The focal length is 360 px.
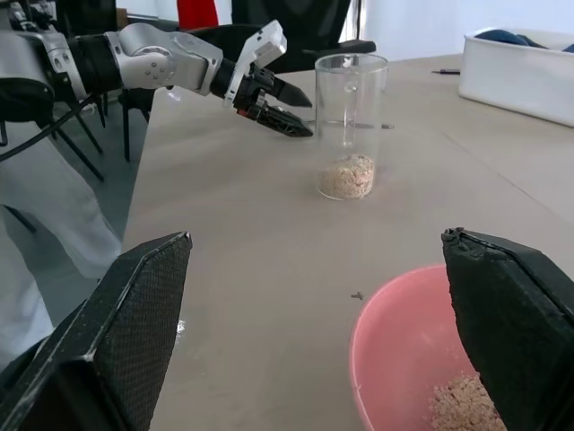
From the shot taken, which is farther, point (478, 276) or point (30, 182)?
point (30, 182)

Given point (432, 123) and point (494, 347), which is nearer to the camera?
point (494, 347)

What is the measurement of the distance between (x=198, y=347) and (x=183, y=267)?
5.23 inches

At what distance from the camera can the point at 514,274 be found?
0.068 metres

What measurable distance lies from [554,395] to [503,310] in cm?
1.6

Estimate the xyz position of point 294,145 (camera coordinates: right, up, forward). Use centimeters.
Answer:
(1.4, 8.1, 41.4)

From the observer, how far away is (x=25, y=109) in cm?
30.0

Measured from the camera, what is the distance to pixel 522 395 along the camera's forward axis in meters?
0.066

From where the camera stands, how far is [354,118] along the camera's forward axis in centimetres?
30.0

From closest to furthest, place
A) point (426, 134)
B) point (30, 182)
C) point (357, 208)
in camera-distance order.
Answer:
point (357, 208) → point (426, 134) → point (30, 182)

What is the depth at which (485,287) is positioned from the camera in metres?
0.076

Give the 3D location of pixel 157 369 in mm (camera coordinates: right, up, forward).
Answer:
(-26, -32, 74)

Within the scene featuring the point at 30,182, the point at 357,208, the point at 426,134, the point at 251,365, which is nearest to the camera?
the point at 251,365

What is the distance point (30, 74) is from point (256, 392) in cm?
31.1

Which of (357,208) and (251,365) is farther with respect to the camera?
(357,208)

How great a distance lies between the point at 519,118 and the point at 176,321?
0.532 metres

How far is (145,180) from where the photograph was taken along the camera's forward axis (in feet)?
1.205

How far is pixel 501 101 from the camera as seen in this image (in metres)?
0.499

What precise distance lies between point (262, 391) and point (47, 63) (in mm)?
327

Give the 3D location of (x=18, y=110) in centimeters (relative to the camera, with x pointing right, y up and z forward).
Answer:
(-22.6, 9.0, 29.9)

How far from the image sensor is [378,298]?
170 millimetres

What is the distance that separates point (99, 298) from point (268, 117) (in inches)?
14.76

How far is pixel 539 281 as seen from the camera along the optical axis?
0.211ft
